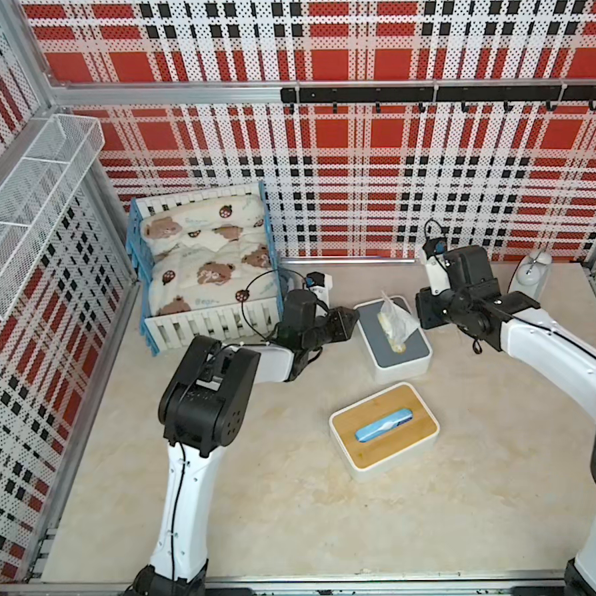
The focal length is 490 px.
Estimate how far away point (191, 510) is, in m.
0.62
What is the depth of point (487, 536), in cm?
82.9
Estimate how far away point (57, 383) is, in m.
0.97
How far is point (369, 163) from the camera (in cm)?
107.8
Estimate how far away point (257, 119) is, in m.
0.99
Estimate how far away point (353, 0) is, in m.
0.81
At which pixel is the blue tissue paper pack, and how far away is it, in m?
(371, 431), 0.899 m
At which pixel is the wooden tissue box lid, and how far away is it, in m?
(370, 430), 0.900 m
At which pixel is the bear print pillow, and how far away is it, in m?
(215, 252), 1.145 m
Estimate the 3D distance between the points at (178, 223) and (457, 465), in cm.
77.8
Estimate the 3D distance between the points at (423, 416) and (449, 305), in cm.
23.8
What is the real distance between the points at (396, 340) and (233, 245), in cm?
45.4
